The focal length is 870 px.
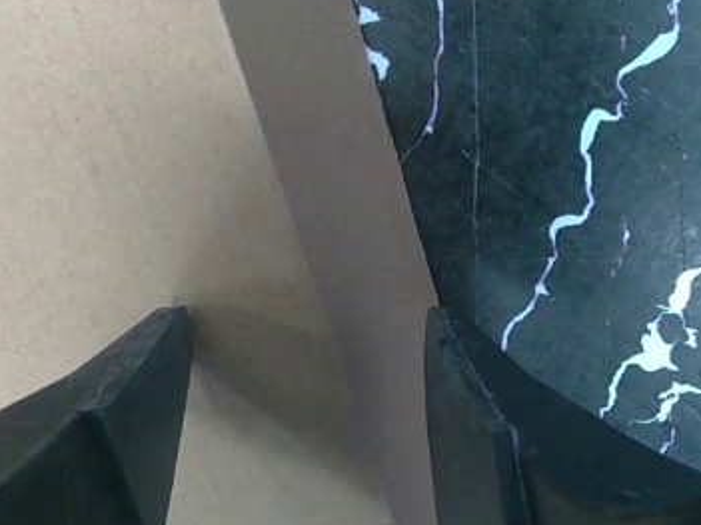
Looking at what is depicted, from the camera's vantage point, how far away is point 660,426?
203 mm

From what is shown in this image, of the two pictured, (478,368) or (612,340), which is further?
(612,340)

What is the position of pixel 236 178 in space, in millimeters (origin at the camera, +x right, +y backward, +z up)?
(-18, -137, 13)

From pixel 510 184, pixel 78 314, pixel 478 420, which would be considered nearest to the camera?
pixel 478 420

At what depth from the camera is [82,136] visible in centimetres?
14.2

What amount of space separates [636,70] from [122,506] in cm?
13.0

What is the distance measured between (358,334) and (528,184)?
0.193 ft

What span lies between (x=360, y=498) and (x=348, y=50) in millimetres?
87

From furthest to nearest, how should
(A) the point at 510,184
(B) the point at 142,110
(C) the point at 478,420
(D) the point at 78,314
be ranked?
(A) the point at 510,184 > (D) the point at 78,314 > (B) the point at 142,110 > (C) the point at 478,420

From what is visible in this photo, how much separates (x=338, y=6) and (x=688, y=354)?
0.108 m

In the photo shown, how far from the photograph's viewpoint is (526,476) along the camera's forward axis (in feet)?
0.249

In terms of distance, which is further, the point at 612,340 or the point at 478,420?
the point at 612,340

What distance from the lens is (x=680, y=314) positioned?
19.1cm

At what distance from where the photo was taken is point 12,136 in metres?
0.145

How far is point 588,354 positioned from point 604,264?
0.023m

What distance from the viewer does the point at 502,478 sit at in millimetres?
78

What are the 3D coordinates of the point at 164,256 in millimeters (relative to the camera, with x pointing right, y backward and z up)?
(-31, -147, 1)

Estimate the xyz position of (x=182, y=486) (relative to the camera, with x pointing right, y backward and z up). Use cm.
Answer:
(-3.2, -16.5, -4.2)

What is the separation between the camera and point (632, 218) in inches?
7.30

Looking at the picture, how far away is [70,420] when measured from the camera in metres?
0.092

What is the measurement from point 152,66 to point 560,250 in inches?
3.99

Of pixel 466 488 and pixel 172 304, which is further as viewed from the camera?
pixel 172 304

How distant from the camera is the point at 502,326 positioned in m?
0.203
